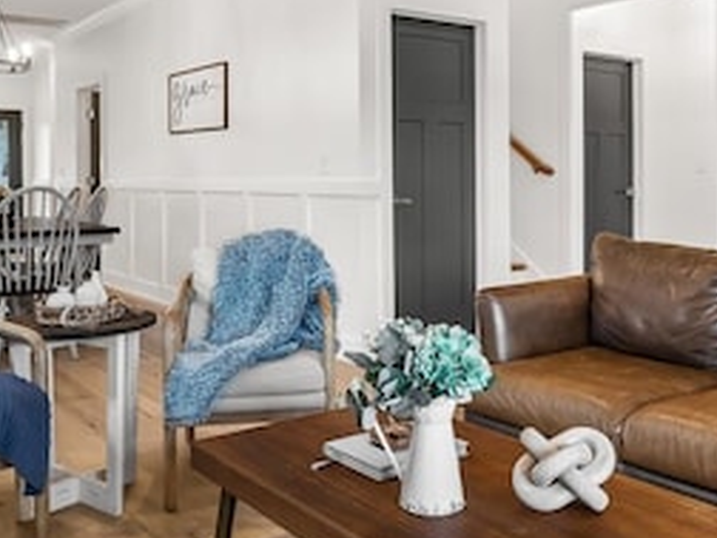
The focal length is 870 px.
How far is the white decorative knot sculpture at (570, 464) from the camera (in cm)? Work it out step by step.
Edge pixels: (512, 468), (616, 468)
Real size ≈ 20.2 cm
Apparent size = 616 - 512 = 104 px
Depth = focal length · real size / apparent size = 870 · 20.2 / 104 = 169.0 cm
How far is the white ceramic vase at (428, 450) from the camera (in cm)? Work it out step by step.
Edge pixels: (435, 399), (442, 517)
Real size ≈ 23.1 cm
Apparent size = √((442 - 435)² + (517 - 399)²) = 118 px
Depth = focal length · real size / apparent size = 870 · 23.1 / 118 = 170.3 cm
